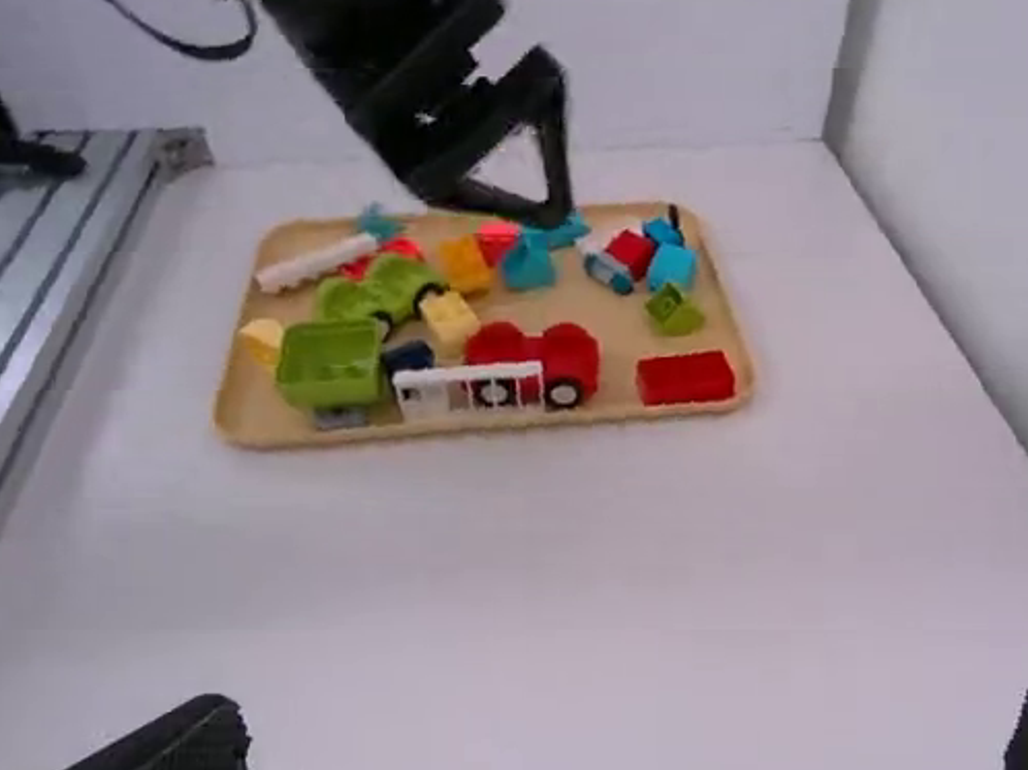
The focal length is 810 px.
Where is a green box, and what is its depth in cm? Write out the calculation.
Position in the image: (329, 368)
Edge pixels: (276, 368), (377, 361)
Size in pixels = sqrt((377 - 276)**2 + (368 - 361)**2) = 101 px
True size ~ 6.5 cm
Distance = focal length * true size / size in pixels = 810 * 6.5 / 101 = 52.1 cm
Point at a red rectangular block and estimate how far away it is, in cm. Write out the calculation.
Position in the image: (700, 378)
Edge pixels: (636, 382), (733, 374)
Size in pixels = sqrt((733 - 636)**2 + (382 - 374)**2) = 97 px
True size ~ 6.9 cm
Distance = focal length * true size / size in pixels = 810 * 6.9 / 97 = 57.6 cm
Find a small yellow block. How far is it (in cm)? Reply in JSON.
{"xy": [467, 271], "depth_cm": 64.2}
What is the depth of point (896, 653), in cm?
45.6
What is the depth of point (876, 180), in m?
0.810
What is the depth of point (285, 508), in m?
0.506
